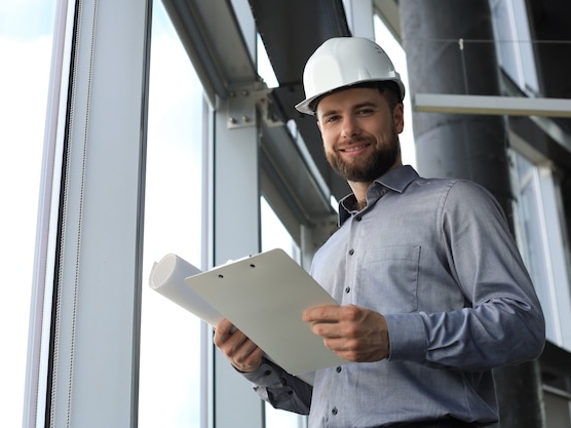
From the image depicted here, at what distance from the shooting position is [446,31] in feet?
18.9

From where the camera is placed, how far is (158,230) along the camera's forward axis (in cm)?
313

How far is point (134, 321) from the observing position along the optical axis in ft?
8.45

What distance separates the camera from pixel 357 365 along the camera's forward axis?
173 centimetres

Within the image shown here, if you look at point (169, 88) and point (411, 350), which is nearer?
point (411, 350)

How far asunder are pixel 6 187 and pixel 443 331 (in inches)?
44.6

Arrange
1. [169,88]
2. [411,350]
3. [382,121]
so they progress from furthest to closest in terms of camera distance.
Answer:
[169,88], [382,121], [411,350]

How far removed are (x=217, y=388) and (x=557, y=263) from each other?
265 inches

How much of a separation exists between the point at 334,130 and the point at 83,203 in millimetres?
866

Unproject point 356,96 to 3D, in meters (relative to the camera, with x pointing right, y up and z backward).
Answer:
(0.17, 0.28, -2.01)

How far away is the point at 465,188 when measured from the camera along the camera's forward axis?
1823 mm

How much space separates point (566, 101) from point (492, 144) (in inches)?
67.9

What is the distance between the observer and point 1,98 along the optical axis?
206cm

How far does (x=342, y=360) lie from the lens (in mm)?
1649

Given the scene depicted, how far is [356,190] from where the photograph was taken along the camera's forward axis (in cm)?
204

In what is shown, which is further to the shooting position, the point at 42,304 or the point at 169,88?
the point at 169,88

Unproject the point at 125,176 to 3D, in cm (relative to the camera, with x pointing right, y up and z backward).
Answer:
(-51, 12, -266)

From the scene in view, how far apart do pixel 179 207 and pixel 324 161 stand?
2115 mm

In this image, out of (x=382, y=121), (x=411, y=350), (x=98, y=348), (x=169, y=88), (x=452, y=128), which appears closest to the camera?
(x=411, y=350)

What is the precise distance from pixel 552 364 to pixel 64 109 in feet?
25.1

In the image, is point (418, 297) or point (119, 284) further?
point (119, 284)

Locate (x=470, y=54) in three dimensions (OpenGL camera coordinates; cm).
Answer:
(106, 91, -477)

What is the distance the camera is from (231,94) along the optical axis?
184 inches
